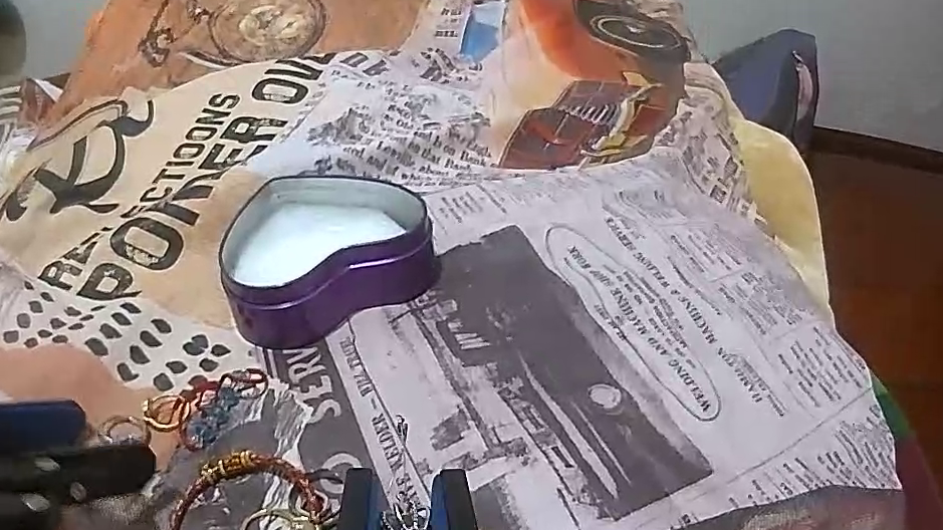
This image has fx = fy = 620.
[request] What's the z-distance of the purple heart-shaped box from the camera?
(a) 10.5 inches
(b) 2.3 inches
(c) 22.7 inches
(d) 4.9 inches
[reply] (a) 10.5 inches
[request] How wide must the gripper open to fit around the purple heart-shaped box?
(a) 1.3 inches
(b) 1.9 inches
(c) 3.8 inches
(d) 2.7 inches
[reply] (c) 3.8 inches
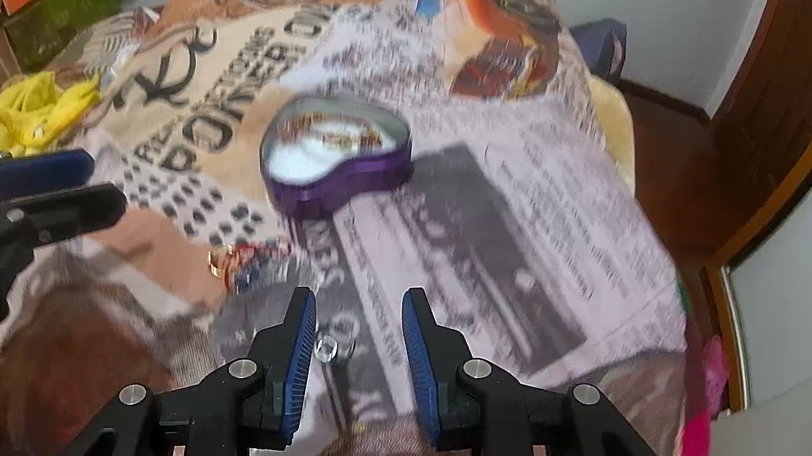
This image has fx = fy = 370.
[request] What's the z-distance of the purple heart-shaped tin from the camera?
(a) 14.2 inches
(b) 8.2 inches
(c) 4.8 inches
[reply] (b) 8.2 inches
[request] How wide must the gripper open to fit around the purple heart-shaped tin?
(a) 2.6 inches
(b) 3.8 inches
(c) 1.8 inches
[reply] (b) 3.8 inches
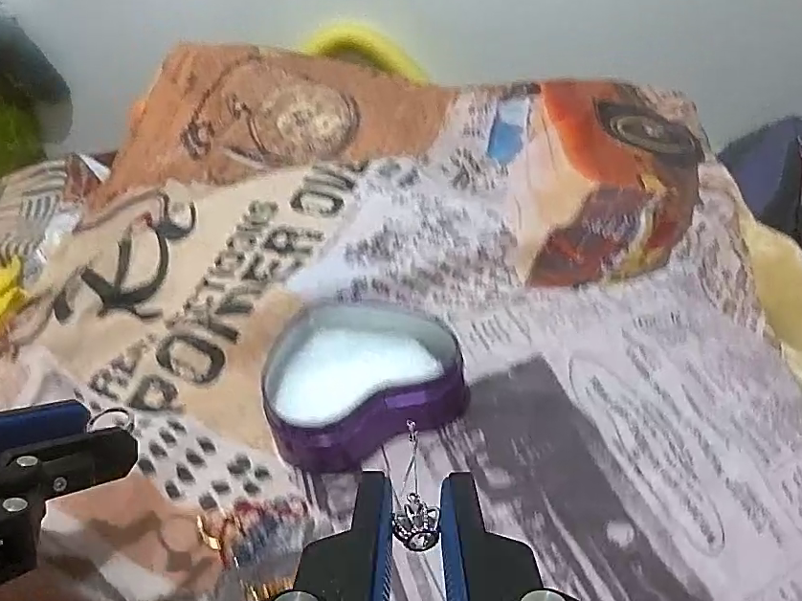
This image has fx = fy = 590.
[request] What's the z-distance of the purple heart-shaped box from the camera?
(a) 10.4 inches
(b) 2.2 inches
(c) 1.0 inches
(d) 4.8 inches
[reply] (a) 10.4 inches
